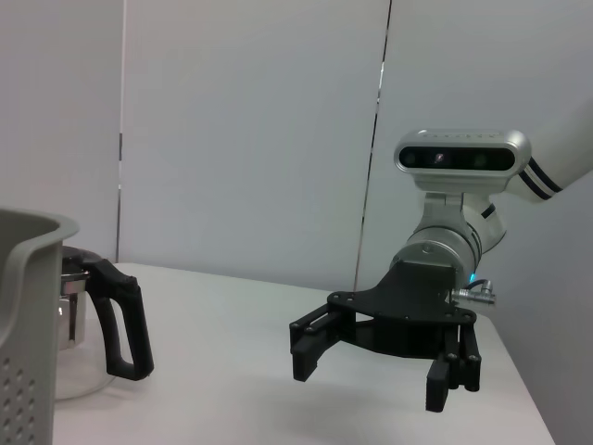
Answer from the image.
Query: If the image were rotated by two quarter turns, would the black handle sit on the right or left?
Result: right
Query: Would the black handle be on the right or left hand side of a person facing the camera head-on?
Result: right
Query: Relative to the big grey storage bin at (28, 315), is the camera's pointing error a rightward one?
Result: yes
